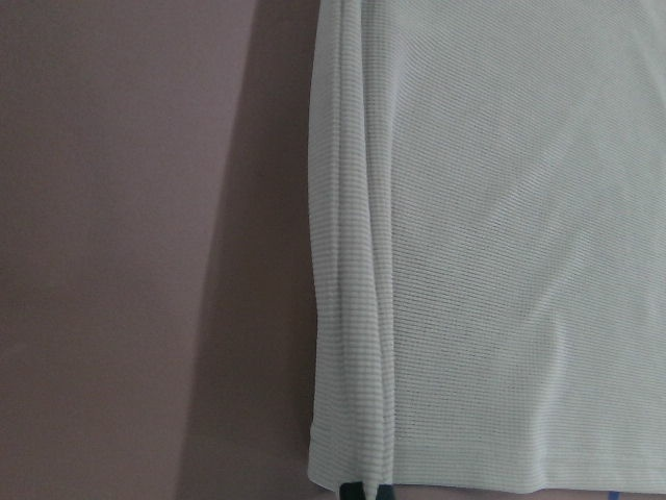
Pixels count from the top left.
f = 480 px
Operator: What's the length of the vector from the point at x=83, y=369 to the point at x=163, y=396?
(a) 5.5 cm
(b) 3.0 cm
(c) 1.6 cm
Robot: b
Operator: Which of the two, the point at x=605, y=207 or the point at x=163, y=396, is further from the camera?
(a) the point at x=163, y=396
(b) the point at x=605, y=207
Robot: b
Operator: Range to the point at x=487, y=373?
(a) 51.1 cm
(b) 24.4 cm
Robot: b
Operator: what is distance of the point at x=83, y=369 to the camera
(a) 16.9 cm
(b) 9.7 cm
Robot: a
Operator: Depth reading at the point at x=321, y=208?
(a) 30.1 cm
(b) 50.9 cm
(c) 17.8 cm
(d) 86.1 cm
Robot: c
